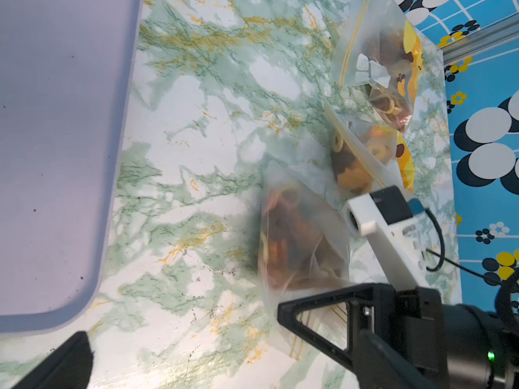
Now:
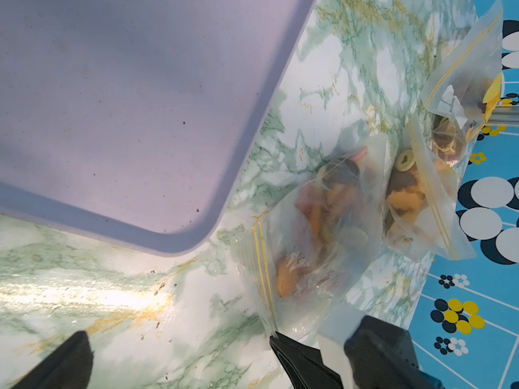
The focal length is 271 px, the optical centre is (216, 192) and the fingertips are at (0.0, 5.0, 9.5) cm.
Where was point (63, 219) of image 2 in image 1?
out of view
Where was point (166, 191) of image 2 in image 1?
[37, 273]
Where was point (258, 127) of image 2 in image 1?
[114, 183]
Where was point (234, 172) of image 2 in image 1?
[103, 230]
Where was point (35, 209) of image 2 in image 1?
out of view
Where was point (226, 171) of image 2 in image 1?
[97, 233]
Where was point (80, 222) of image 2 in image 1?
out of view
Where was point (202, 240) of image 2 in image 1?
[92, 301]
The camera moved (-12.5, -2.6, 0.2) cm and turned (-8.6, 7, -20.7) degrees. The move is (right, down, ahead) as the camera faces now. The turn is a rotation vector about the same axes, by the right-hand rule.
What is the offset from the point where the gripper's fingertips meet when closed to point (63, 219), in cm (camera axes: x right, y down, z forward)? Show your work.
Same point in image 1: out of view, so can't triangulate
Estimated depth ~ 14.2 cm
Right of the camera = (x - centre x) * depth / focal length = (63 - 216) * 14.2 / 271 = -8.0 cm
Down from the camera = (y - centre y) * depth / focal length = (219 - 192) * 14.2 / 271 = 1.4 cm
Offset = (right, down, depth) - fingertips = (-8.0, 1.4, 14.2) - (0.0, 5.0, 9.5) = (-8.0, -3.6, 4.7) cm
Would closing now pinch that exact spot? no
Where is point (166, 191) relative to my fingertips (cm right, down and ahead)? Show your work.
Same point in image 1: (37, 273)
Lens distortion: small
With the camera's turn undone = (37, 273) rotated by (8.6, -7, 20.7) degrees = (-23, 158)
Parallax in x = -23 - 166 = -189 px
Pixels from centre = -23 - 216 = -239 px
Depth = (focal length * move right - pixels from centre * move ahead) / parallax = (271 * (-12.5) - (-239) * 0.2) / (-189) = (-3387.5 - (-47.8)) / (-189) = -3339.7 / (-189) = 17.7 cm
Right of the camera = (x - centre x) * depth / focal length = (166 - 216) * 17.7 / 271 = -3.3 cm
Down from the camera = (y - centre y) * depth / focal length = (191 - 192) * 17.7 / 271 = -0.1 cm
Offset = (right, down, depth) - fingertips = (-3.3, -0.1, 17.7) - (0.0, 5.0, 9.5) = (-3.3, -5.1, 8.2) cm
Would closing now pinch that exact spot? no
